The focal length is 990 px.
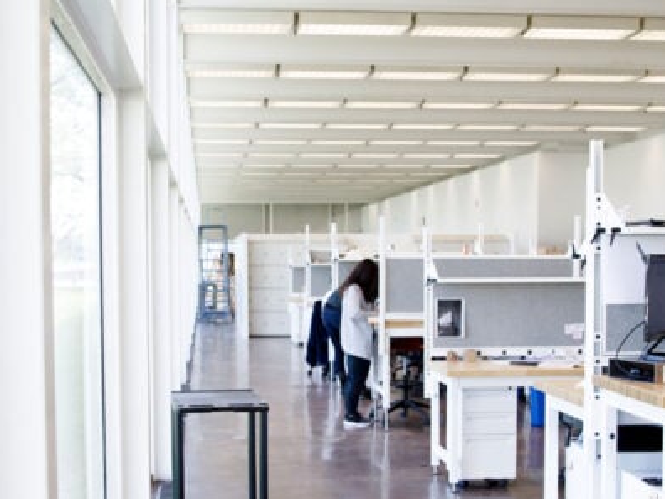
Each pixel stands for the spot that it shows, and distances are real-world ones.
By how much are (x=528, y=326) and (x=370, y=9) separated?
2.72 m

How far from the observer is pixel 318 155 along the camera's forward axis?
17.8 metres

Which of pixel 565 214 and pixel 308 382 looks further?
pixel 565 214

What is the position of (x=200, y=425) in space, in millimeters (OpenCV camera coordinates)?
(-1074, 1435, 7931)

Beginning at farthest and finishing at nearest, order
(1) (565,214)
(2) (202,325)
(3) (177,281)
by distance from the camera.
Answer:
(2) (202,325)
(1) (565,214)
(3) (177,281)

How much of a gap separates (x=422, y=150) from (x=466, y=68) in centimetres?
710

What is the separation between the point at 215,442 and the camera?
7124 mm

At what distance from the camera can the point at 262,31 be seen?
8119 millimetres

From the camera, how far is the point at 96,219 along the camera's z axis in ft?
11.2

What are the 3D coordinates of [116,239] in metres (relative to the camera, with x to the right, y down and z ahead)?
(-0.75, -0.03, 3.43)

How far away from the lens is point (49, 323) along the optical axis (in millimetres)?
1384

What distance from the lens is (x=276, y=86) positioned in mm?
10740

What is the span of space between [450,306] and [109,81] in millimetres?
2957

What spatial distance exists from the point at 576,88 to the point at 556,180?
492cm

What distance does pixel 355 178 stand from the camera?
75.2ft

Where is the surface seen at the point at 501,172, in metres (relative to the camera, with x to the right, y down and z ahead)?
(2.97, -1.34, 17.94)

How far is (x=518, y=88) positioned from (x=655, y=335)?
7.46 meters

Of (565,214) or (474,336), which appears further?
(565,214)

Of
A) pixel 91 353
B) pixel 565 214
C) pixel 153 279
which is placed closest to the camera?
pixel 91 353

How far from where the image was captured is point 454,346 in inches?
227

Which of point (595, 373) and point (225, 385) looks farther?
point (225, 385)

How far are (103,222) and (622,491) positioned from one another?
199cm

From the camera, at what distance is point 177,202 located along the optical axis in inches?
344
